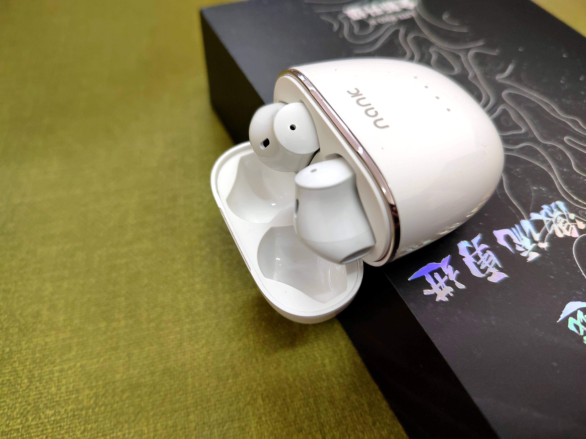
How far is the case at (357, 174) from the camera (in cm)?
9.7
